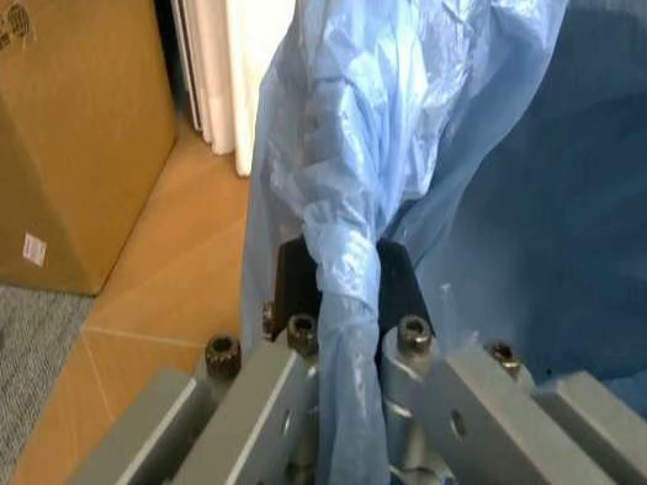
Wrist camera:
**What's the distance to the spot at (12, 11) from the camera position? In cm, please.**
40.1cm.

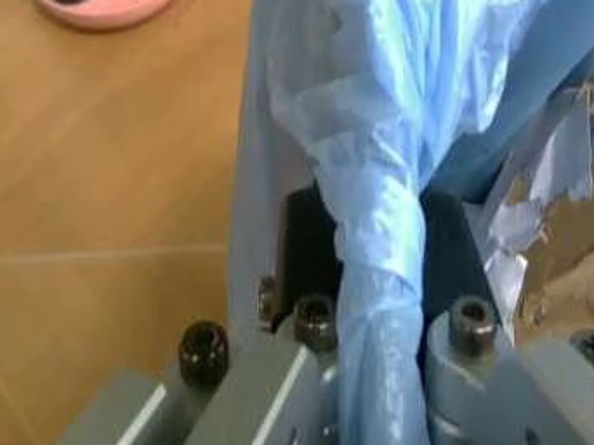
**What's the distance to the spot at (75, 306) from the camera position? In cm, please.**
50.4cm.

